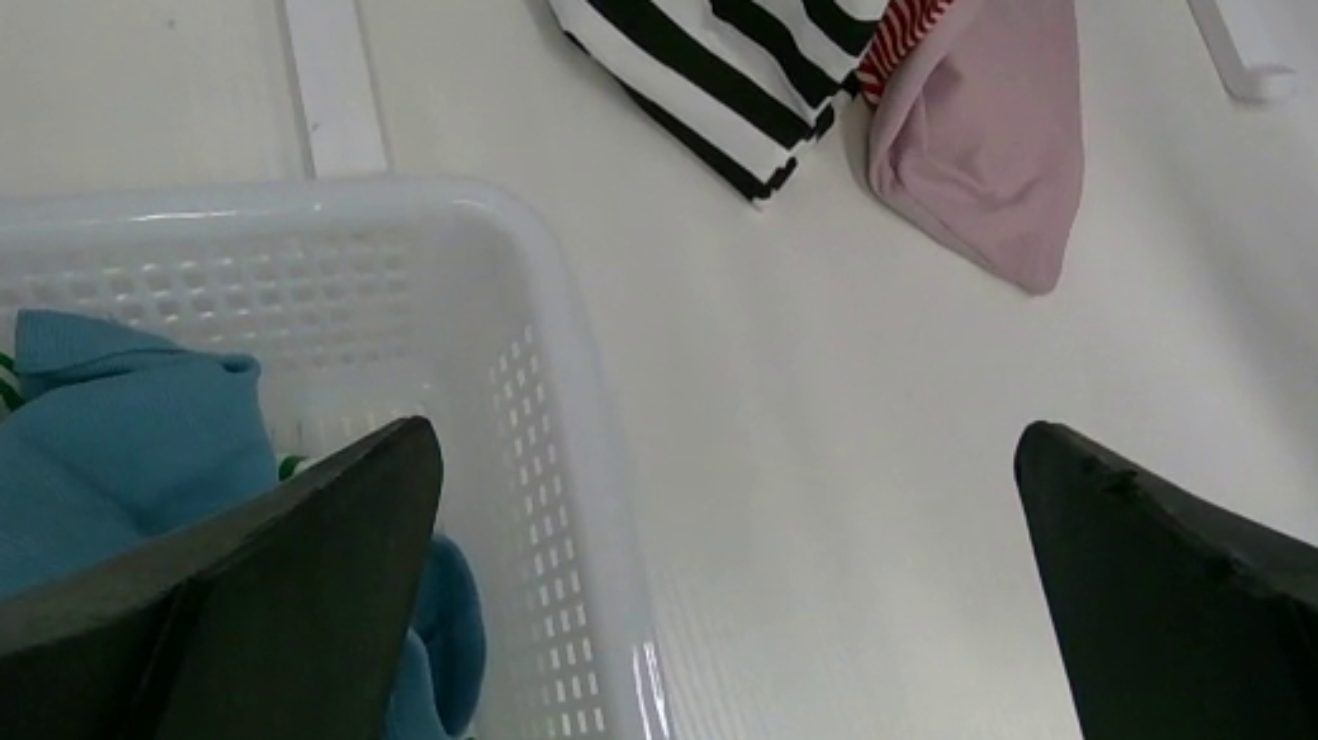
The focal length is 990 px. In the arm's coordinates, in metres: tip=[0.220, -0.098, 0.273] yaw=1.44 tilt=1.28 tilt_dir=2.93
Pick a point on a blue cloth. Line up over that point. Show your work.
Blue cloth: at (133, 442)
Going straight down, the gripper lands at: (586, 591)
Offset right in the image ≈ -0.136 m
Offset up in the image ≈ 0.039 m
Image right, in the arm's axes = (cos(yaw), sin(yaw)) = (cos(1.44), sin(1.44)) = (0.130, 0.991)
Image up, in the arm's axes = (-sin(yaw), cos(yaw)) = (-0.991, 0.130)
Move = offset right × image right + offset up × image up = -0.136 × (0.130, 0.991) + 0.039 × (-0.991, 0.130) = (-0.056, -0.130) m
Goal = tip + move = (0.220, -0.098) + (-0.056, -0.130) = (0.164, -0.228) m
Length of the move = √((-0.056)² + (-0.130)²) = 0.142 m
Lined up before the move (within 0.02 m)? 0.142 ≥ 0.02, so no
